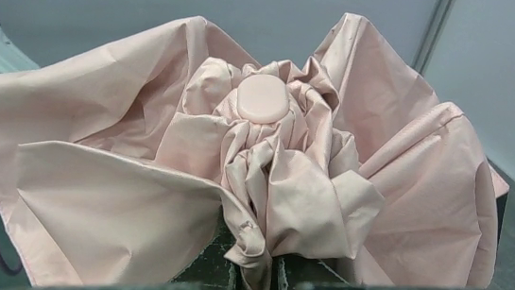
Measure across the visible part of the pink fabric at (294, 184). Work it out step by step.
Real span ≈ 18.0 cm
Edge pixels: (24, 261), (475, 134)
Apparent span = √((475 − 24)² + (261 − 134)²) = 469 px
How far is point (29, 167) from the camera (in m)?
0.144
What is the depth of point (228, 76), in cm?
11.8
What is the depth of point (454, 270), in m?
0.140
